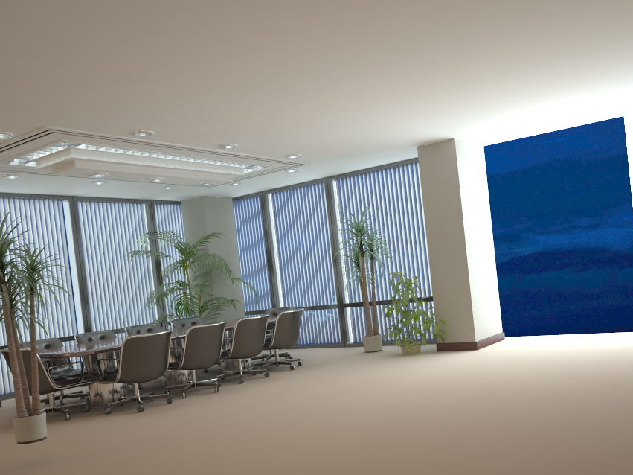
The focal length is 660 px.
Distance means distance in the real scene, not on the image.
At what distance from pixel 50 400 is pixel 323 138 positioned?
455 centimetres

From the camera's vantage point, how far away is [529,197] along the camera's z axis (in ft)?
113

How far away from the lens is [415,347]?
957cm

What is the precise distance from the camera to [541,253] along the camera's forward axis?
34.1 meters

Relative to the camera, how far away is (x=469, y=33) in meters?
5.32

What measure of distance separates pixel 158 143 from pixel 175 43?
307 centimetres

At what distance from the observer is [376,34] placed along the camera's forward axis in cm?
513

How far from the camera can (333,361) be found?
9758 millimetres

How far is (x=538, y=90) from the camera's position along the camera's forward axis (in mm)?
7287

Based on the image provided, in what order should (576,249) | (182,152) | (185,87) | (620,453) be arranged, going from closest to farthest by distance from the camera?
(620,453) < (185,87) < (182,152) < (576,249)

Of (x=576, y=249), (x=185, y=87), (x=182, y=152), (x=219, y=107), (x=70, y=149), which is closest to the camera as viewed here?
(x=185, y=87)

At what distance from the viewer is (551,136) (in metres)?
34.2

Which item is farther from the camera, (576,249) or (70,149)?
(576,249)

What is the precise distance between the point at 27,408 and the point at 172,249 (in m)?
7.49

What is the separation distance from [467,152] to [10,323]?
6791 mm

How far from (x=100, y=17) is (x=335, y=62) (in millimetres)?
2019

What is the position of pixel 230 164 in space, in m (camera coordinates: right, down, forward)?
(-1.26, -1.05, 9.77)

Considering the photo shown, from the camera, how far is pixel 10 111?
609 centimetres

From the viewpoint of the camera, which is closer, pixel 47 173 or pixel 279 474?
pixel 279 474

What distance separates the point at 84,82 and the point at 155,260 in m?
6.90

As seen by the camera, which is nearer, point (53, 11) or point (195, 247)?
point (53, 11)

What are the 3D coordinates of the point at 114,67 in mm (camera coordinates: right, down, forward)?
(-1563, -1306, 5252)

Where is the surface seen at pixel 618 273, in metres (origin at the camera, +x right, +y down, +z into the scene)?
(15.34, 1.83, 32.90)
